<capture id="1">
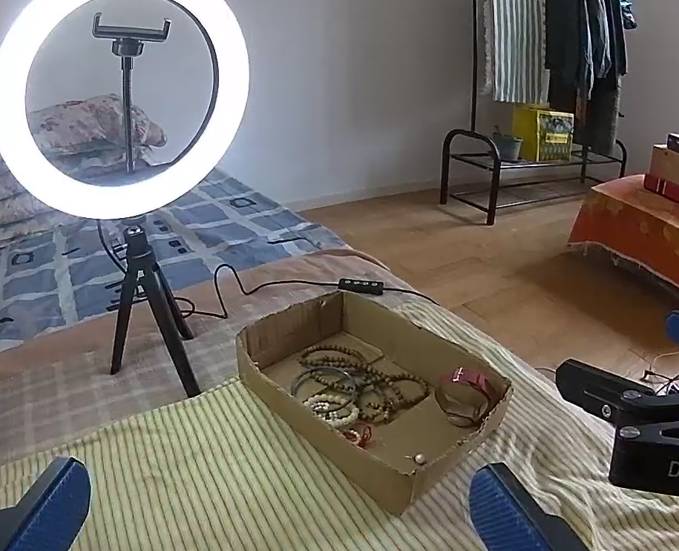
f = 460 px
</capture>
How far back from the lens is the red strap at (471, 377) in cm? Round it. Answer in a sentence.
The red strap at (471, 377) has a depth from the camera of 43 cm.
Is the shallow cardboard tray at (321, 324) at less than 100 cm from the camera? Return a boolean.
True
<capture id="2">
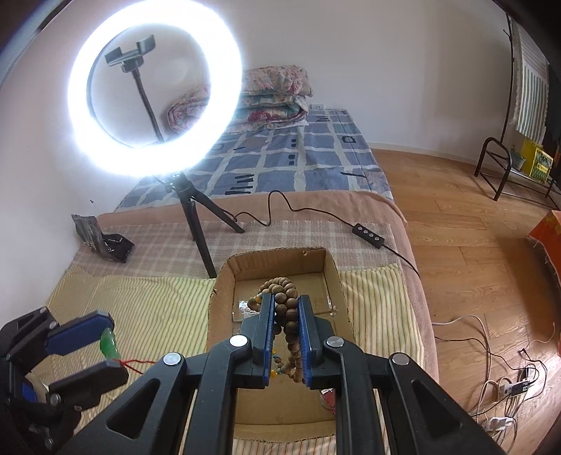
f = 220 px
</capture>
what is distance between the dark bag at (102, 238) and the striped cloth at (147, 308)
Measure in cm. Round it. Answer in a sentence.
From the dark bag at (102, 238) to the striped cloth at (147, 308) it is 22 cm.
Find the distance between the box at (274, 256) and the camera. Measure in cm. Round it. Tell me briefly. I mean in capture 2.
The box at (274, 256) sits 34 cm from the camera.
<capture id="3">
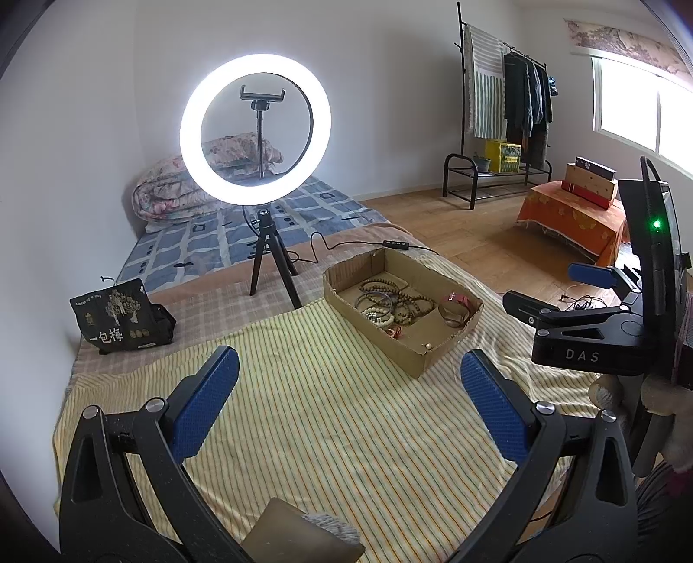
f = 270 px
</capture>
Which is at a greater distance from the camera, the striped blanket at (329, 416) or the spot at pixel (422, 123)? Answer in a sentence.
Between the striped blanket at (329, 416) and the spot at pixel (422, 123), the greater distance from the camera belongs to the spot at pixel (422, 123).
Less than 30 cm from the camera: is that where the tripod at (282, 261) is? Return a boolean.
False
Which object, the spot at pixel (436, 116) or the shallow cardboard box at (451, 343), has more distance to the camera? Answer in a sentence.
For the spot at pixel (436, 116) versus the shallow cardboard box at (451, 343), the deeper object is the spot at pixel (436, 116).
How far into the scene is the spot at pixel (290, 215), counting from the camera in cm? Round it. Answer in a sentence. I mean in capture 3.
Looking through the camera, the spot at pixel (290, 215) is about 100 cm away.
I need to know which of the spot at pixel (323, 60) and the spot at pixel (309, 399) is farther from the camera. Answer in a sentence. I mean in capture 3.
Comparing the spot at pixel (309, 399) and the spot at pixel (323, 60), the more distant object is the spot at pixel (323, 60).
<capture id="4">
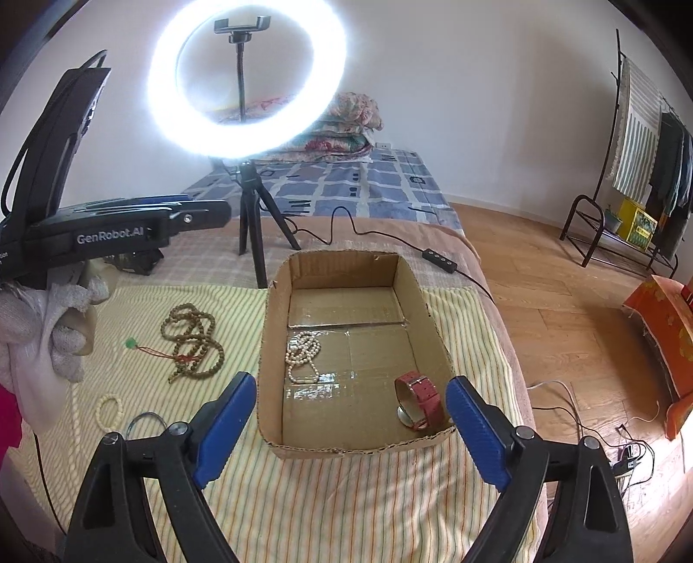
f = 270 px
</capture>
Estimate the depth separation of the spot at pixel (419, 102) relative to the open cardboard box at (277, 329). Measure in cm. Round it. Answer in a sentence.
With the open cardboard box at (277, 329) set to zero depth, the spot at pixel (419, 102) sits at 87 cm.
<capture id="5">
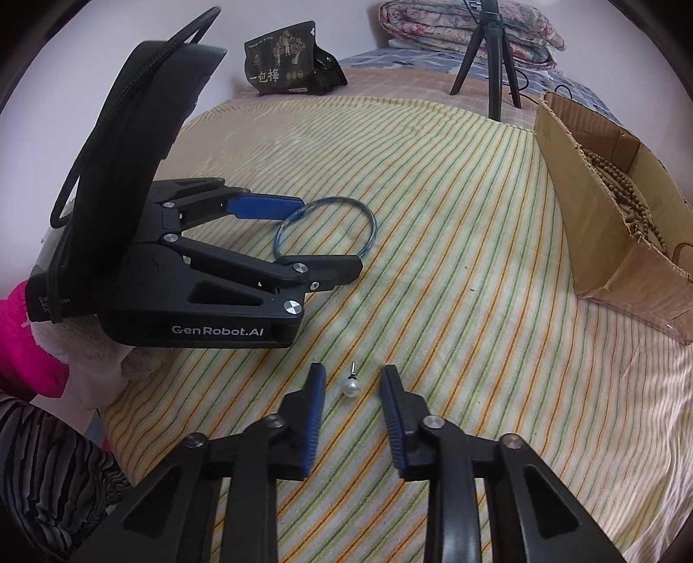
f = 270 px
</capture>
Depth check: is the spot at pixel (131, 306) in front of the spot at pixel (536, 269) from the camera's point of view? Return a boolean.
True
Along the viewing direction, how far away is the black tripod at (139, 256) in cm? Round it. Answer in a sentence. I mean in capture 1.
The distance between the lens and the black tripod at (139, 256) is 46 cm.
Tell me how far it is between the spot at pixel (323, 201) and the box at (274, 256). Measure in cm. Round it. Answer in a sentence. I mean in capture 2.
The direct distance between the spot at pixel (323, 201) and the box at (274, 256) works out to 23 cm.
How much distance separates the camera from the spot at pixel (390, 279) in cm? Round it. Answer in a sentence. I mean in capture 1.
The spot at pixel (390, 279) has a depth from the camera of 76 cm.
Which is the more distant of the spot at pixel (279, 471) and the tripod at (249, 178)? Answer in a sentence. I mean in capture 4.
Ranking the spot at pixel (279, 471) and the tripod at (249, 178) by depth, the farther comes out as the tripod at (249, 178).
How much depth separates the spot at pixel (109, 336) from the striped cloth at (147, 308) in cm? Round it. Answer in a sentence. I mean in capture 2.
The additional distance from the camera to the striped cloth at (147, 308), beyond the spot at pixel (109, 336), is 27 cm.
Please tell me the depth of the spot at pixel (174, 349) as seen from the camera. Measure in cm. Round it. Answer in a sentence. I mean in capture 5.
The distance between the lens and the spot at pixel (174, 349) is 15 cm.
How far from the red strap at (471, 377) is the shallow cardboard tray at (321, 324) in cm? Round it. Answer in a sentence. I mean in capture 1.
The shallow cardboard tray at (321, 324) and the red strap at (471, 377) are 21 cm apart.
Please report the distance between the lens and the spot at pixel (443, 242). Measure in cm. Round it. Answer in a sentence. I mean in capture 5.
In camera coordinates, the spot at pixel (443, 242) has a depth of 16 cm.
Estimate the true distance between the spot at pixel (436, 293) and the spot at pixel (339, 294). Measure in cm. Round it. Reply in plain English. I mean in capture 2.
Straight-line distance, the spot at pixel (436, 293) to the spot at pixel (339, 294): 60 cm.
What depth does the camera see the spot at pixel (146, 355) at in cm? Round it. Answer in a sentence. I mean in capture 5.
From the lens, the spot at pixel (146, 355) is about 12 cm away.
